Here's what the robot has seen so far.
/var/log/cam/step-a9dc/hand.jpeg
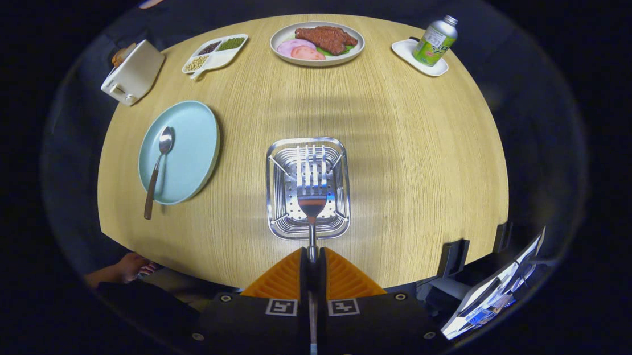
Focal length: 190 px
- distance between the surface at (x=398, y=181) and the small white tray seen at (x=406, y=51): 35.5 cm.
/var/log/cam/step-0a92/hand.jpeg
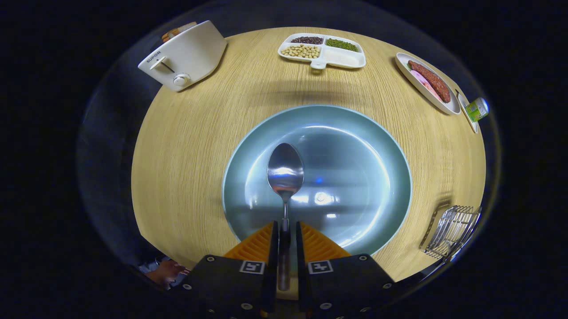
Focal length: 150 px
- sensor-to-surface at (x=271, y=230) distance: 12.4 cm.
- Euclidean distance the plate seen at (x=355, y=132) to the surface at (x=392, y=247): 19.3 cm.
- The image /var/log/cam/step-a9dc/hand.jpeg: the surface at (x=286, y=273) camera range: 10.1 cm.
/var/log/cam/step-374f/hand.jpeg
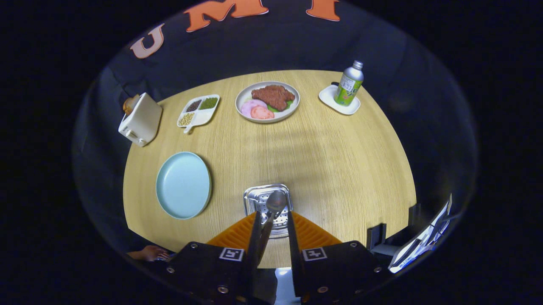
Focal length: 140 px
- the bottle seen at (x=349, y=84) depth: 28.6 cm.
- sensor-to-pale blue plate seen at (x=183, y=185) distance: 31.2 cm.
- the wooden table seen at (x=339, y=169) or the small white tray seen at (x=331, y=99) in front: The wooden table.
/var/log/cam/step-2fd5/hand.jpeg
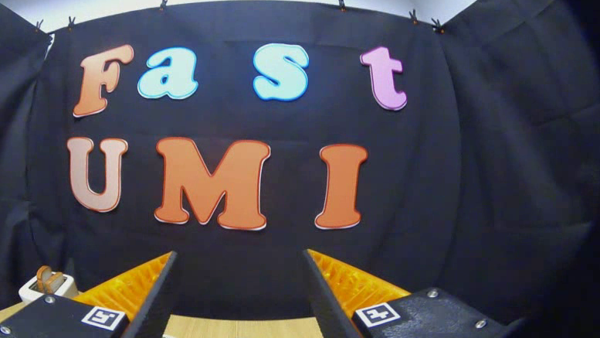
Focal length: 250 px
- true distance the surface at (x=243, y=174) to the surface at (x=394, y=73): 67.8 cm.
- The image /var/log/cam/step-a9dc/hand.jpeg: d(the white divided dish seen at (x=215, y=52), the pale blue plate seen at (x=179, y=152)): 29.8 cm.
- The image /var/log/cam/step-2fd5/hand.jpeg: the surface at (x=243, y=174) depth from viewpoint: 72.7 cm.
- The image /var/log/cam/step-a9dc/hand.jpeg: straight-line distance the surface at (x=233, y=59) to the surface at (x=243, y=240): 43.0 cm.
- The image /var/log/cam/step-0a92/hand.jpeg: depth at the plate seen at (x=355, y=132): 14.7 cm.
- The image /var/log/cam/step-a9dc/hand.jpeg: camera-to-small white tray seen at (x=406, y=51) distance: 29.4 cm.
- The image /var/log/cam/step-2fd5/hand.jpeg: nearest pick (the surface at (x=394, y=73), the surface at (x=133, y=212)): The surface at (x=133, y=212).
